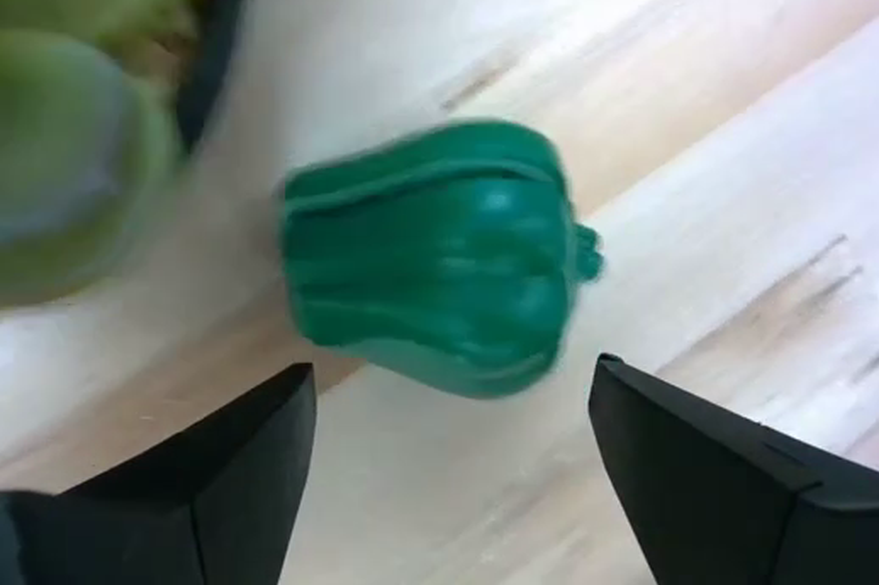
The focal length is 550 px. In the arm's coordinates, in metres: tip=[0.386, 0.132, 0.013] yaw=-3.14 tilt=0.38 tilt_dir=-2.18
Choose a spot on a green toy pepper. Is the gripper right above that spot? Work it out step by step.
Green toy pepper: at (436, 258)
Going straight down, the gripper lands at: (449, 384)
Gap right in the picture ≈ -0.010 m
Gap up in the picture ≈ 0.025 m
Picture right, in the arm's axes = (cos(yaw), sin(yaw)) = (cos(-3.14), sin(-3.14)) = (-1.000, -0.002)
Picture up, in the arm's axes = (-sin(yaw), cos(yaw)) = (0.002, -1.000)
Move = gap right × picture right + gap up × picture up = -0.010 × (-1.000, -0.002) + 0.025 × (0.002, -1.000) = (0.010, -0.025) m
New position = tip + move = (0.386, 0.132) + (0.010, -0.025) = (0.396, 0.107) m
Distance to move = √(0.010² + (-0.025)²) = 0.027 m
Lined up (within 0.02 m)? 0.027 ≥ 0.02, so no
